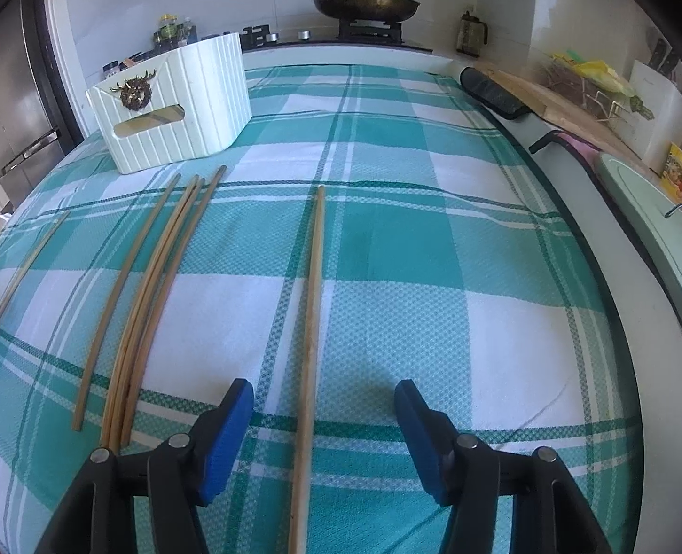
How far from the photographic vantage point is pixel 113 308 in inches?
5.57

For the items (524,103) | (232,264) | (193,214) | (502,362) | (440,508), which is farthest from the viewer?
(524,103)

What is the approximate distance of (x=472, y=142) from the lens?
27.9cm

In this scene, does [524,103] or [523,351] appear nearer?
[523,351]

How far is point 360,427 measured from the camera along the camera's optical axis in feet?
0.36

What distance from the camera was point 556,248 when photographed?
176mm

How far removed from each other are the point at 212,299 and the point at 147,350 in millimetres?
47

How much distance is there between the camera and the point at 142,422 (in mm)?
103

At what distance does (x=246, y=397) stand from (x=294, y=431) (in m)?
0.03

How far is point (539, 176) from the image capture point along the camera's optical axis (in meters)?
0.23

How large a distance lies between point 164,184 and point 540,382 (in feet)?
1.07

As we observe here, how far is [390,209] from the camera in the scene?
0.643ft

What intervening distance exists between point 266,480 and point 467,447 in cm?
8.0

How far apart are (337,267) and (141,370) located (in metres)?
0.12

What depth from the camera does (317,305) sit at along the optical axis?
14.6cm

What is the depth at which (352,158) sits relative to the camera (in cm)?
24.1

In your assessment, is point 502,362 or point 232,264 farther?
point 232,264

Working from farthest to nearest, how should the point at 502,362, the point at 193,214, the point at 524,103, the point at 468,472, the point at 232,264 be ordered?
the point at 524,103
the point at 193,214
the point at 232,264
the point at 502,362
the point at 468,472

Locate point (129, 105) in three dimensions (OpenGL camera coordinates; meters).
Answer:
(-0.200, 0.178, -0.190)

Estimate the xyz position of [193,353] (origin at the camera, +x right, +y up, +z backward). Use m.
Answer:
(-0.074, -0.037, -0.128)

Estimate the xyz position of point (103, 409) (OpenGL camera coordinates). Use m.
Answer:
(-0.126, -0.067, -0.102)

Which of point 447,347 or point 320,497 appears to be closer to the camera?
point 320,497

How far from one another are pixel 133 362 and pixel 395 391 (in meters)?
0.14
